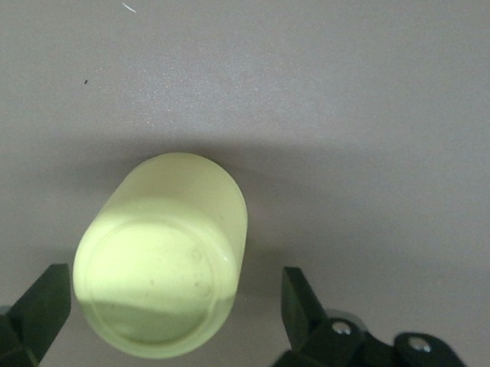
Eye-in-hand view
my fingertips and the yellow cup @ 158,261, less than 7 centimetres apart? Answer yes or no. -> yes
